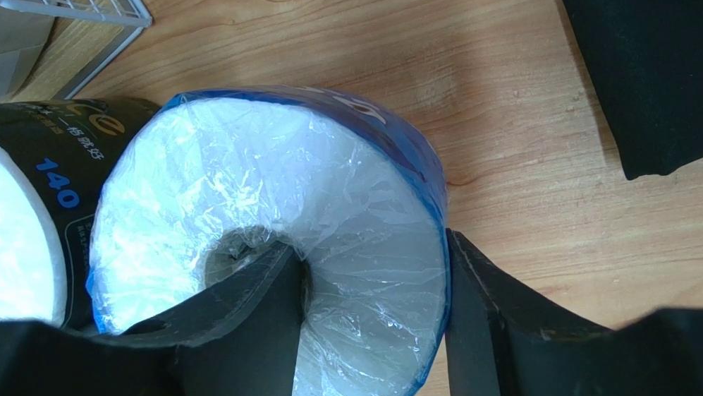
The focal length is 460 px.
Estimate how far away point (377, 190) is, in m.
0.118
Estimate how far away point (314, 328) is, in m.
0.128
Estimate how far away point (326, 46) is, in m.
0.216
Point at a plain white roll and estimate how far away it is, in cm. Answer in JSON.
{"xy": [246, 168], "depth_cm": 12.1}
